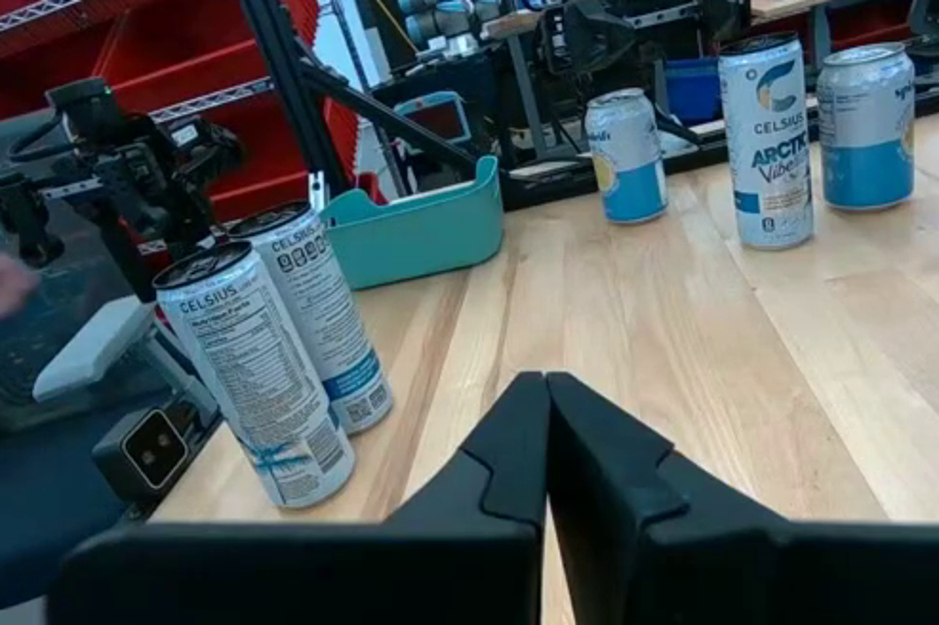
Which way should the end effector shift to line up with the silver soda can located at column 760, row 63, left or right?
Right
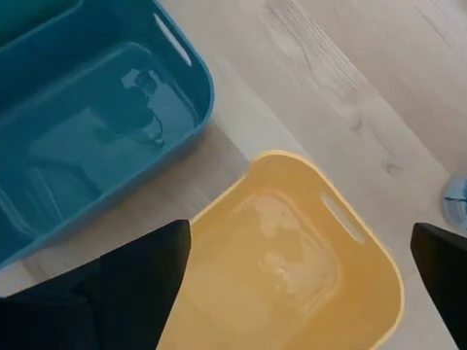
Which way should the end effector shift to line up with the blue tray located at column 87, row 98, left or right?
Left
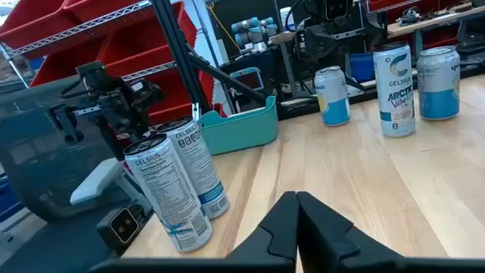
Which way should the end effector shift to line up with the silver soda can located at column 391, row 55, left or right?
Right
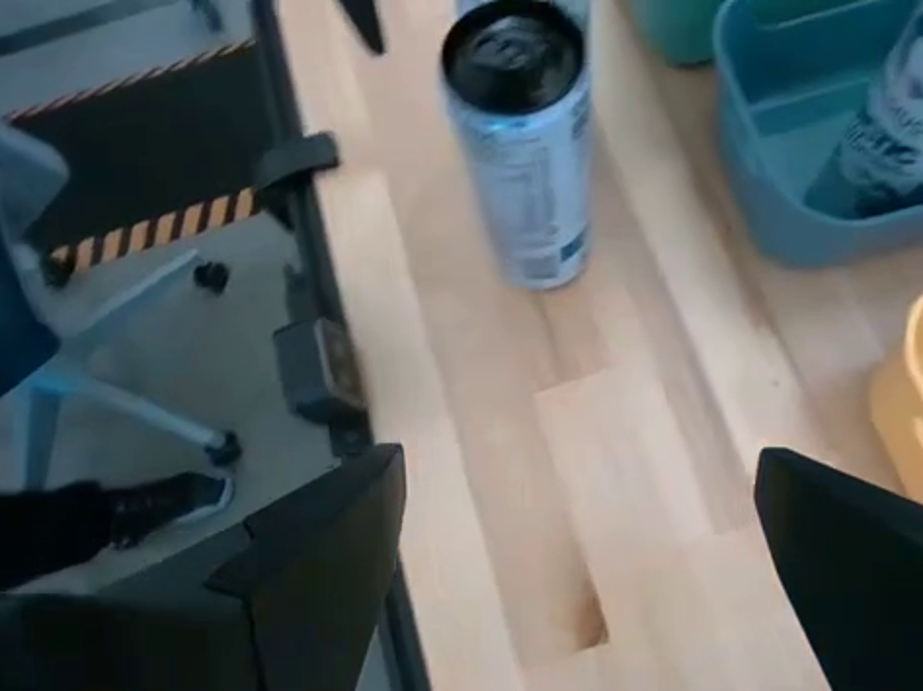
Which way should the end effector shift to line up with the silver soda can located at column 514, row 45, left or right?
Left
